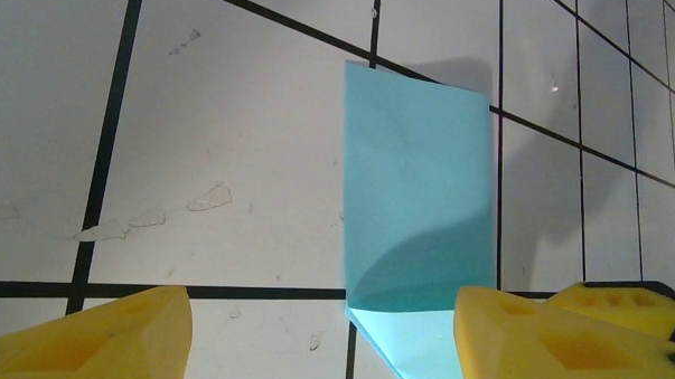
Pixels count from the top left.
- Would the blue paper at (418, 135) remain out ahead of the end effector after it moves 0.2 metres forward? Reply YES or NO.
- NO
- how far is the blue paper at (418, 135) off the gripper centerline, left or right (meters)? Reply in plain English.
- 0.046 metres to the right or so.
